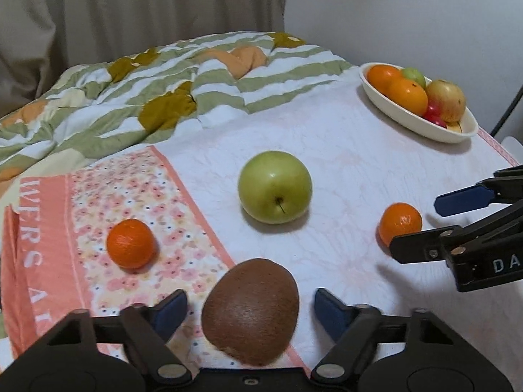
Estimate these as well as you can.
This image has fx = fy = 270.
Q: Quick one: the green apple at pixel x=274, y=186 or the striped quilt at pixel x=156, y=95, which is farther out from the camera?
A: striped quilt
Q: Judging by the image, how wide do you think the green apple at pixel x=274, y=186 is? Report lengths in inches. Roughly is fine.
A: 2
